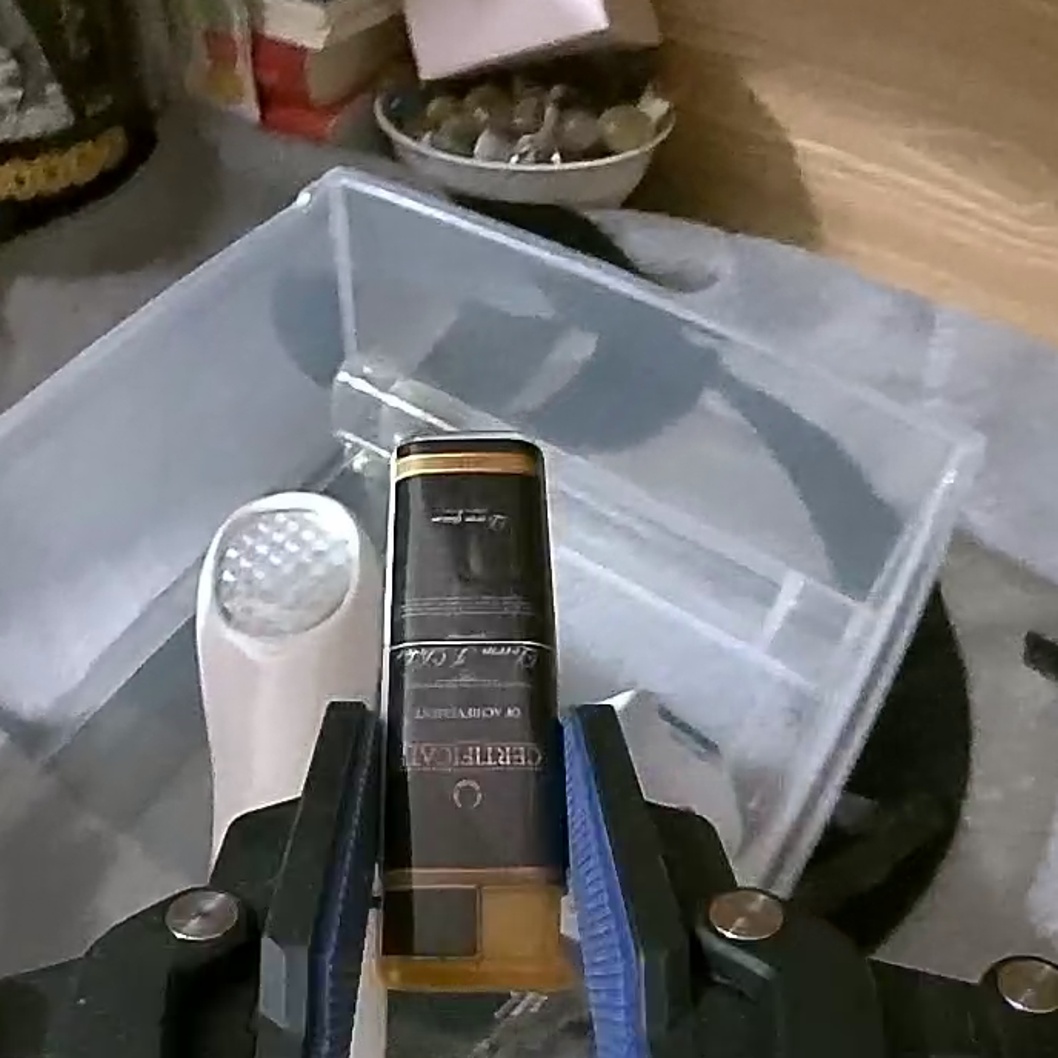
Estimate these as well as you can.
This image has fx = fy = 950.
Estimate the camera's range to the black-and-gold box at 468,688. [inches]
4.6 in

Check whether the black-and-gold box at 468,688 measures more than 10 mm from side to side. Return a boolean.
true

